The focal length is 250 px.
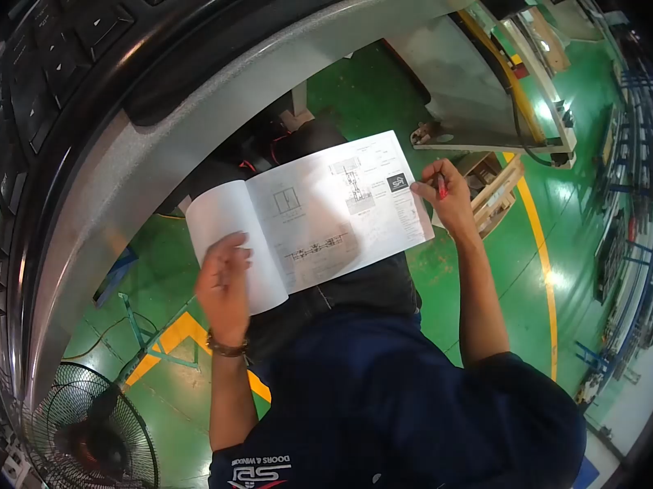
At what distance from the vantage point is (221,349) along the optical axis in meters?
0.309

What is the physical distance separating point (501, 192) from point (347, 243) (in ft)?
3.550

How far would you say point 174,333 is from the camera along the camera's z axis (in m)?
1.178

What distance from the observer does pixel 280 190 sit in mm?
404

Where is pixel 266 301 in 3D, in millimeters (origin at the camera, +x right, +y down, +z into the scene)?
(-94, 89, 379)

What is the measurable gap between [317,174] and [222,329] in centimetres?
28.3

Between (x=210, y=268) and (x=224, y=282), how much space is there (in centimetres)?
2.5

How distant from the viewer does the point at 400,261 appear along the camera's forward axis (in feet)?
1.545

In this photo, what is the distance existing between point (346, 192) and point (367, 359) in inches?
10.47

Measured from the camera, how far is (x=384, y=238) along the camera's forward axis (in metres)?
0.430

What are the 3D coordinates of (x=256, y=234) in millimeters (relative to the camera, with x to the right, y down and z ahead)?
(-112, -16, 394)

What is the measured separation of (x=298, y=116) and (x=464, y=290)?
0.847 metres

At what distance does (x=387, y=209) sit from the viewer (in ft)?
1.405

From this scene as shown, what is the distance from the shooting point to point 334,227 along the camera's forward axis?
421mm

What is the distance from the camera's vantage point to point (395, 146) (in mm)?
423

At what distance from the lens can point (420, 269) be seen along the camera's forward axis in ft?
4.173

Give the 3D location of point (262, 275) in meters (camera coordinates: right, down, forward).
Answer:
(-0.100, 0.049, 0.384)

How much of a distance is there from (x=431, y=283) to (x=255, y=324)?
107.9 centimetres
